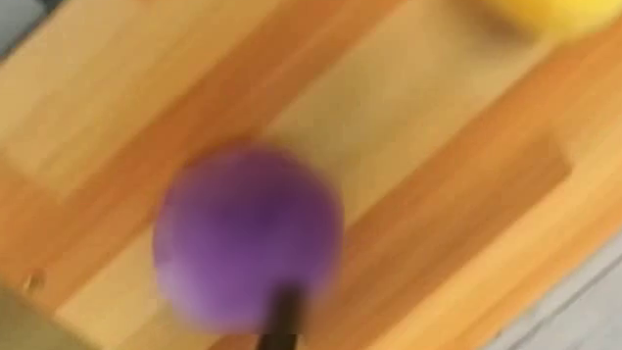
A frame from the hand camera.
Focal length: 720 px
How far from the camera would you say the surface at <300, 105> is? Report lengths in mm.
Its depth is about 271 mm.

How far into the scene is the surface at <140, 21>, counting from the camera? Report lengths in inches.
That's 9.8 in.

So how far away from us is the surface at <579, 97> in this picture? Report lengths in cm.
I'd say 30.6 cm.

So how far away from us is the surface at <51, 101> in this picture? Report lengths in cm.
Roughly 25.5 cm from the viewpoint.

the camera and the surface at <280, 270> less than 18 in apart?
Yes

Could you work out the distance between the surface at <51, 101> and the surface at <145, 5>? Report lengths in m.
Straight line: 0.046 m.

